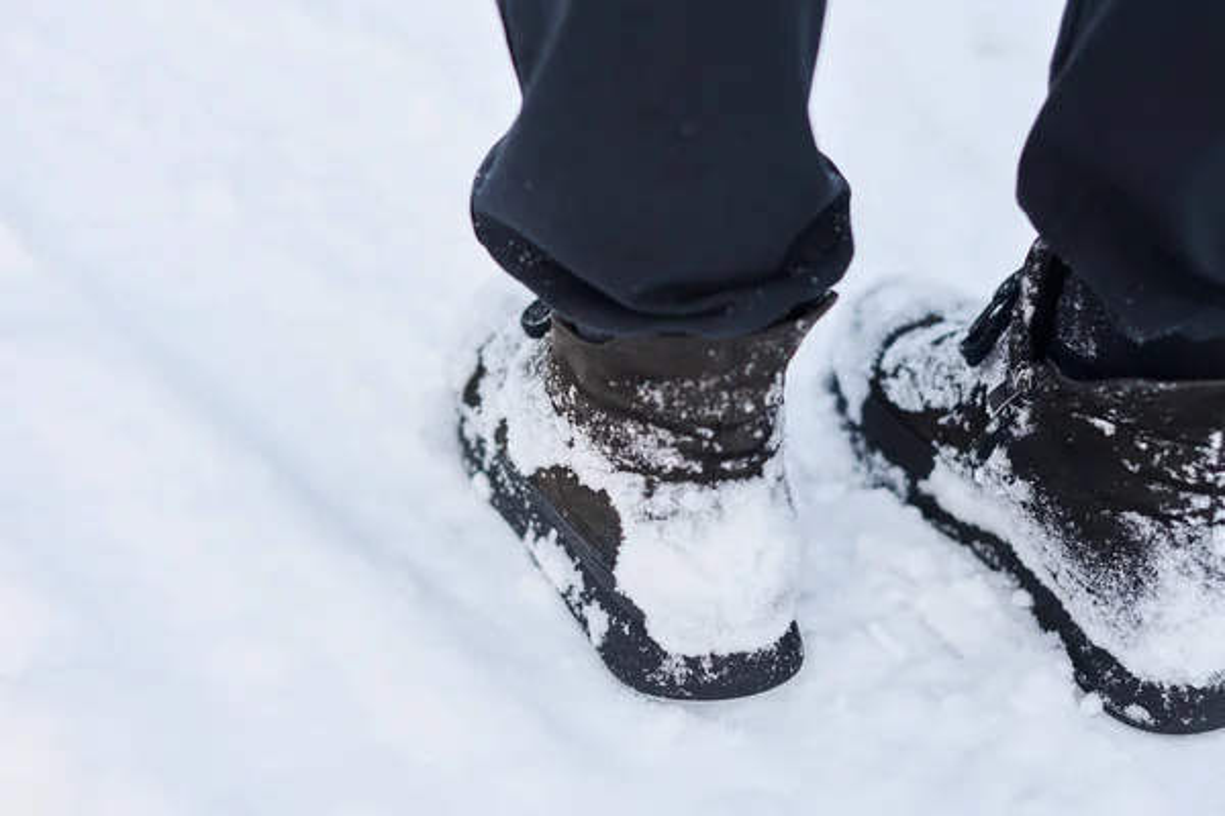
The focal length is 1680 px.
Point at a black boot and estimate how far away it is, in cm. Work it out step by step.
Pixel: (648, 492)
Edge pixels: (537, 304), (766, 688)
Apparent size = √((766 − 537)² + (688 − 304)²) = 447 px
Real size ≈ 21.8 cm
Depth = focal length × real size ÷ apparent size = 1680 × 21.8 ÷ 447 = 81.9 cm
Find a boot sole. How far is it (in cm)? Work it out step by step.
Pixel: (615, 608)
Edge pixels: (460, 445), (750, 694)
Apparent size = √((750 − 460)² + (694 − 445)²) = 382 px
Real size ≈ 19.1 cm
Depth = focal length × real size ÷ apparent size = 1680 × 19.1 ÷ 382 = 84.0 cm
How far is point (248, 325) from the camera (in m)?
1.01
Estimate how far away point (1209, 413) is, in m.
0.78
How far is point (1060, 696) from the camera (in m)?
0.86
